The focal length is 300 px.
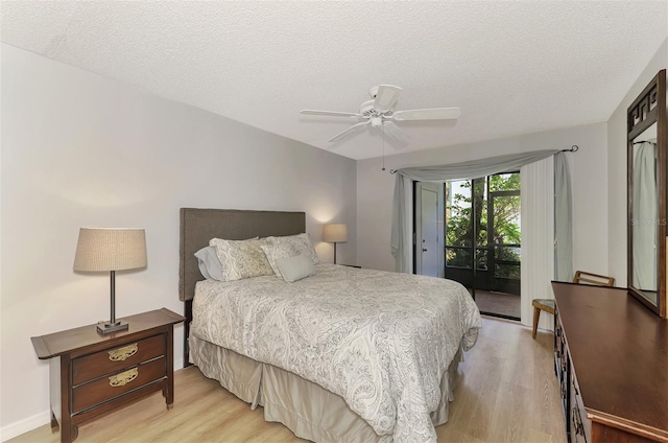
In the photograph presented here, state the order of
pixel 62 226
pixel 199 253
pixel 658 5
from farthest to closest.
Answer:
pixel 199 253 → pixel 62 226 → pixel 658 5

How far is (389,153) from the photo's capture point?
15.6ft

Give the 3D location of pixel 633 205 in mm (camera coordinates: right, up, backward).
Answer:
(1902, 103, -1931)

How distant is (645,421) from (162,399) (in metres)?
2.75

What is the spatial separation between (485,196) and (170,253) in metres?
4.07

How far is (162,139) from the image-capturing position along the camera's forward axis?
2701 millimetres

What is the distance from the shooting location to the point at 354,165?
5270 mm

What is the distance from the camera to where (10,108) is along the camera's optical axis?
194 centimetres

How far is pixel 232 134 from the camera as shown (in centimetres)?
328

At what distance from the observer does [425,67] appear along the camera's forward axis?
2.16 metres

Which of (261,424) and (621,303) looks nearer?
(621,303)

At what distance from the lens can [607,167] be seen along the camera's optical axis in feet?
10.8

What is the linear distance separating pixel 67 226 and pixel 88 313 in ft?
2.19

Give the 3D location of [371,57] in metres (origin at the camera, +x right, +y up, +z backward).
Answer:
(0.25, 1.09, -2.02)

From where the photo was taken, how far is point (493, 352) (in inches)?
121

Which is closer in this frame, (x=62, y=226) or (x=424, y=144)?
(x=62, y=226)

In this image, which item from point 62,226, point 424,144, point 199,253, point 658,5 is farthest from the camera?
point 424,144

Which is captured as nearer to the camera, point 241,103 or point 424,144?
point 241,103

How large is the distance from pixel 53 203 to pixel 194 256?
3.57 feet

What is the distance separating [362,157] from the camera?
16.6 ft

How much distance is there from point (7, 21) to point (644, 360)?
3.38 metres

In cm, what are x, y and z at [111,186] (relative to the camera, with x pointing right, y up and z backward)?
(-175, 27, -238)

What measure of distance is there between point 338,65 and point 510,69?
1249 millimetres
